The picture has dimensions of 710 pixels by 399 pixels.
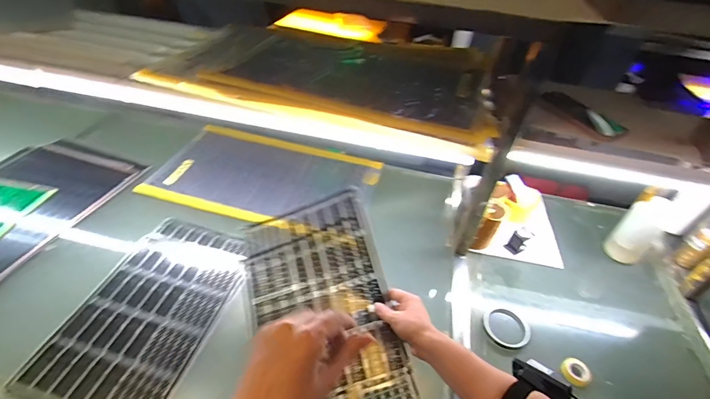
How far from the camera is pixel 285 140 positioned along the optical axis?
110.7 cm

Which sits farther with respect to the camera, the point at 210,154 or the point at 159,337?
the point at 210,154

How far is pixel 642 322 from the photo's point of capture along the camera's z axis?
774 millimetres

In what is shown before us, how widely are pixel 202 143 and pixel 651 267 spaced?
1.208 meters

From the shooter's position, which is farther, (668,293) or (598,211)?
(598,211)

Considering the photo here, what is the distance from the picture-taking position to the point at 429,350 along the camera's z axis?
50.1cm

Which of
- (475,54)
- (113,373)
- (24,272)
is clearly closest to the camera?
(113,373)

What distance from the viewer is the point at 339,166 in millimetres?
1027

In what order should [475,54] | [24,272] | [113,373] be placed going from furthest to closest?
[24,272] → [475,54] → [113,373]

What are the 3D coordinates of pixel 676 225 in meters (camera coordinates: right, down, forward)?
(0.833, 0.067, 0.937)

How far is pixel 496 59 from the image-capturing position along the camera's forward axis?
88.8 cm

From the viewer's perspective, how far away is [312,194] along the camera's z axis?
95.1cm

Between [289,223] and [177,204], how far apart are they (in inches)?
13.40

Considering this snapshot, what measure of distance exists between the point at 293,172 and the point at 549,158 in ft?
2.062

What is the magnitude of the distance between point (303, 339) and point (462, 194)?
2.828 feet

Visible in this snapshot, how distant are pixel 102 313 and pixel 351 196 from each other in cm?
49.9

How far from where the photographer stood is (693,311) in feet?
2.602

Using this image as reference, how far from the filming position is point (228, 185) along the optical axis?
0.969 meters

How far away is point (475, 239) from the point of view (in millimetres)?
805

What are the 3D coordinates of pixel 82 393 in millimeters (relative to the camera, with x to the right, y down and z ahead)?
(-419, 299, 556)

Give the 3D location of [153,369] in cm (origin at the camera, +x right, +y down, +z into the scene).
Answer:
(-32.9, 27.6, 58.8)

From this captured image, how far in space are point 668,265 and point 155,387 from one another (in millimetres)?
1156

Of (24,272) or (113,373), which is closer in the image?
(113,373)
